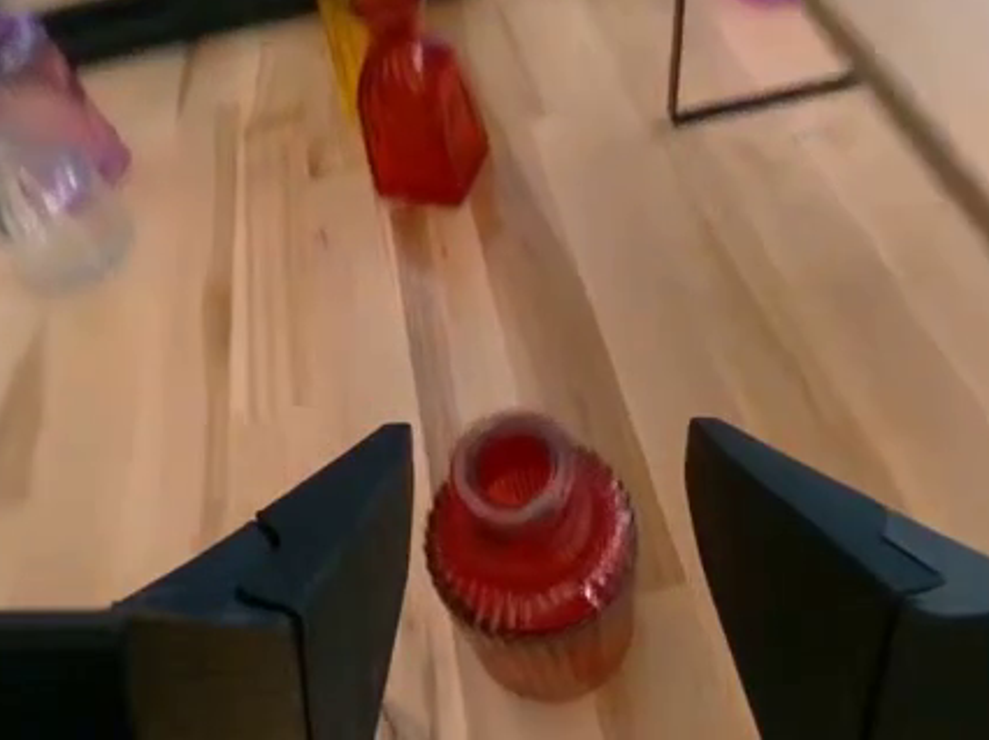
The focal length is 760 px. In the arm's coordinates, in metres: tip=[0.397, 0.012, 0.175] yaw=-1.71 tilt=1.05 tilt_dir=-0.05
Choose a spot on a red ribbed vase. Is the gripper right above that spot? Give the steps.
Red ribbed vase: pixel (523, 537)
Where the gripper would land: (600, 723)
Offset right in the image ≈ -0.012 m
Offset up in the image ≈ 0.019 m
Image right, in the arm's axes = (cos(yaw), sin(yaw)) = (cos(-1.71), sin(-1.71)) = (-0.139, -0.990)
Image up, in the arm's axes = (-sin(yaw), cos(yaw)) = (0.990, -0.139)
Move = offset right · image right + offset up · image up = -0.012 · (-0.139, -0.990) + 0.019 · (0.990, -0.139) = (0.020, 0.009) m
New position = tip + move = (0.397, 0.012) + (0.020, 0.009) = (0.417, 0.021) m
Length of the move = √(0.020² + 0.009²) = 0.022 m
Lined up (within 0.02 m)? 0.022 ≥ 0.02, so no
